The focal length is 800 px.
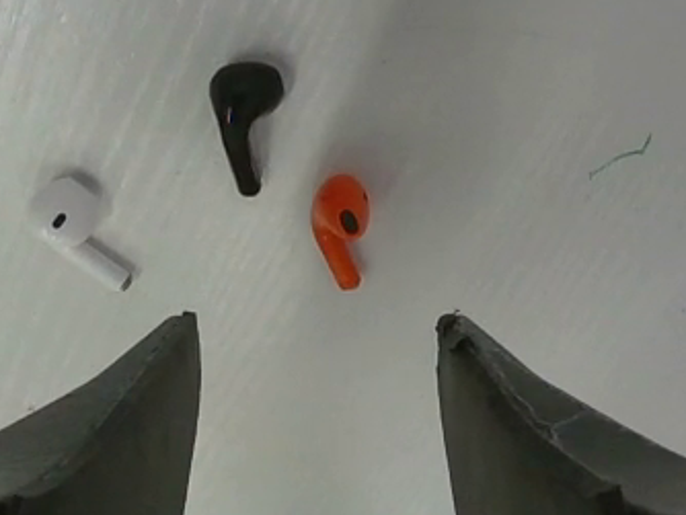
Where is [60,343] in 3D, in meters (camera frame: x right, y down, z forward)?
(-0.076, 0.023, 0.214)

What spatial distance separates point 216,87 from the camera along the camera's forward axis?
17.3cm

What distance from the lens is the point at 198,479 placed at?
0.785 ft

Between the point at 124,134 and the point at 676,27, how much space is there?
0.419 feet

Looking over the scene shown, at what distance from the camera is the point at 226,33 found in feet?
0.574

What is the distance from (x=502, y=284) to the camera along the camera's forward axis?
0.210m

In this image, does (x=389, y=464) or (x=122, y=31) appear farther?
(x=389, y=464)

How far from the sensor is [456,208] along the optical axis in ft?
0.651

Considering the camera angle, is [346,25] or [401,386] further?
[401,386]

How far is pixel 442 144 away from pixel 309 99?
0.033 metres

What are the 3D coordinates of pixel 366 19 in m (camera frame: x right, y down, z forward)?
(0.005, -0.052, 0.175)

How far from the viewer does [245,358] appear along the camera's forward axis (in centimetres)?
21.8

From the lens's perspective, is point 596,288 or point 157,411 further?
point 596,288

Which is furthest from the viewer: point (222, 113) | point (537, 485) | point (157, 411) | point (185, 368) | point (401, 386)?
point (401, 386)

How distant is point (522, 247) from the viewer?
20.4 centimetres

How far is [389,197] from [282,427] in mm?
78

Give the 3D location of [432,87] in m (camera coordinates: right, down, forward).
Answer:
(0.020, -0.039, 0.183)

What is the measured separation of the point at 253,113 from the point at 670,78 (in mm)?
96

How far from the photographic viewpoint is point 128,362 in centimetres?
11.5

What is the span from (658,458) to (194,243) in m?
0.138

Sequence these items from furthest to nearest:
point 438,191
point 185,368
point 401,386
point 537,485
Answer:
point 401,386 → point 438,191 → point 185,368 → point 537,485

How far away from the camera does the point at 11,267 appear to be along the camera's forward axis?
0.662 feet

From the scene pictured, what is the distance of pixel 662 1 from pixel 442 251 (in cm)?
7.7
